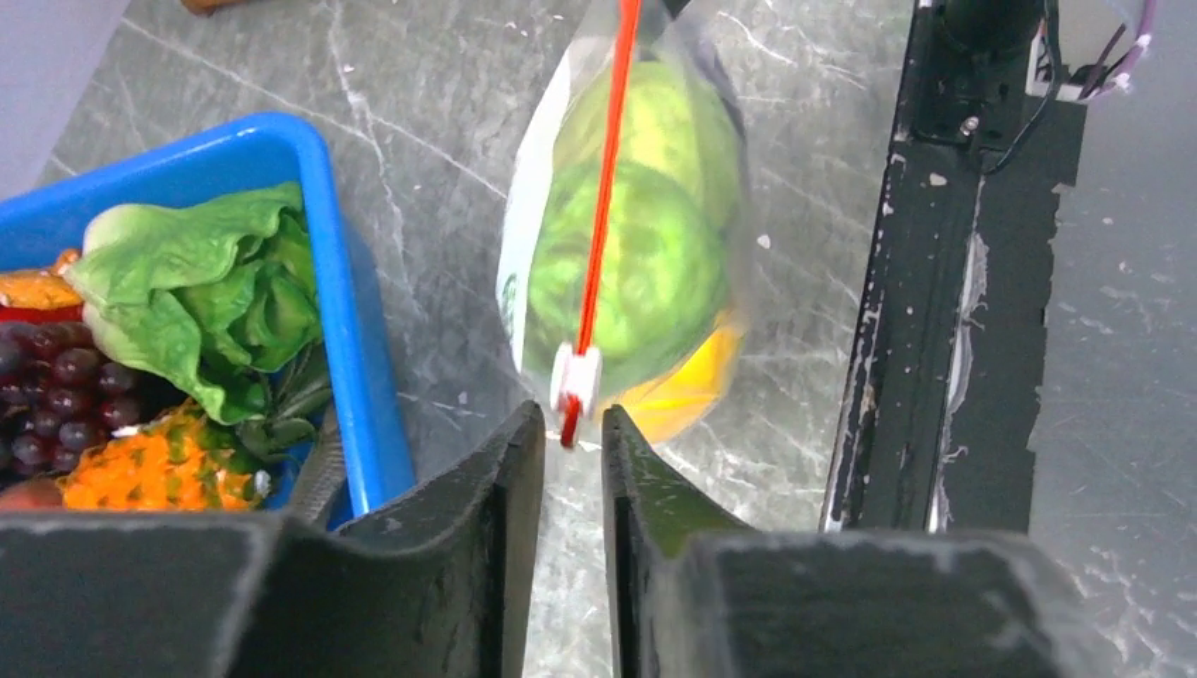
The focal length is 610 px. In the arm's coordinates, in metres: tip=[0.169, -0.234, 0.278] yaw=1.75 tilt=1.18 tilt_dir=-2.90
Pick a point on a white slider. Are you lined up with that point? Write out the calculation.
White slider: at (576, 379)
Going straight down, the gripper lands at: (572, 414)
Gap right in the picture ≈ 0.002 m
Gap up in the picture ≈ 0.007 m
Picture right, in the arm's axes = (cos(yaw), sin(yaw)) = (cos(1.75), sin(1.75)) = (-0.178, 0.984)
Picture up, in the arm's axes = (-sin(yaw), cos(yaw)) = (-0.984, -0.178)
Move = gap right × picture right + gap up × picture up = 0.002 × (-0.178, 0.984) + 0.007 × (-0.984, -0.178) = (-0.007, 0.001) m
New position = tip + move = (0.169, -0.234) + (-0.007, 0.001) = (0.162, -0.233) m
Distance to move = √((-0.007)² + 0.001²) = 0.007 m
Lined up (within 0.02 m)? 0.007 < 0.02, so yes
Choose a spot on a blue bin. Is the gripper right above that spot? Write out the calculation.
Blue bin: at (338, 284)
Going straight down, the gripper lands at: (572, 414)
Gap right in the picture ≈ -0.159 m
Gap up in the picture ≈ 0.097 m
Picture right, in the arm's axes = (cos(yaw), sin(yaw)) = (cos(1.75), sin(1.75)) = (-0.178, 0.984)
Picture up, in the arm's axes = (-sin(yaw), cos(yaw)) = (-0.984, -0.178)
Move = gap right × picture right + gap up × picture up = -0.159 × (-0.178, 0.984) + 0.097 × (-0.984, -0.178) = (-0.067, -0.174) m
New position = tip + move = (0.169, -0.234) + (-0.067, -0.174) = (0.102, -0.408) m
Distance to move = √((-0.067)² + (-0.174)²) = 0.186 m
Lined up (within 0.02 m)? 0.186 ≥ 0.02, so no
